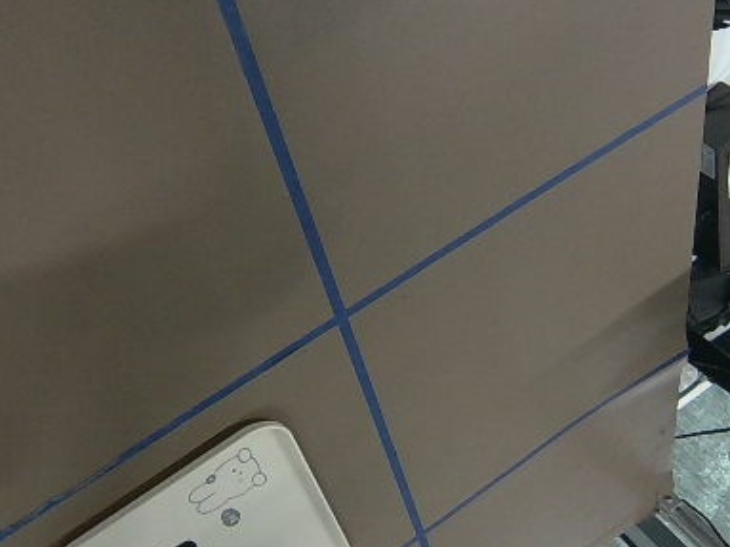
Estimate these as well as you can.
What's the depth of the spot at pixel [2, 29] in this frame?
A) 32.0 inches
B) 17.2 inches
B) 17.2 inches
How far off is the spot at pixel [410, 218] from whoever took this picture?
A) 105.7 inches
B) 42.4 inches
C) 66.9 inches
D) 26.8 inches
D) 26.8 inches
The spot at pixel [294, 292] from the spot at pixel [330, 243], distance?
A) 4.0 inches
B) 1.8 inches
B) 1.8 inches
